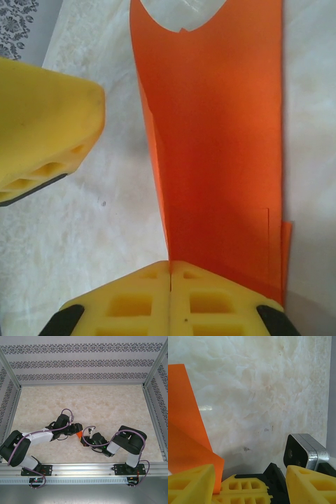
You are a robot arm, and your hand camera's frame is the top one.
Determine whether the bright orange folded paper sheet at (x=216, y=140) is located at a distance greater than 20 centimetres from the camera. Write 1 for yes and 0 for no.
0

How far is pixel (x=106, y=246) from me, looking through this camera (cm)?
16.5 centimetres

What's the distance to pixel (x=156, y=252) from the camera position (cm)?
12.9 centimetres

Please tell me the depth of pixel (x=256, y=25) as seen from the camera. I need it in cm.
11.3 centimetres

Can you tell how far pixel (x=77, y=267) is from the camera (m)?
0.188 metres

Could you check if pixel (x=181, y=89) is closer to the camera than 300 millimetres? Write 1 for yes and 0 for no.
1

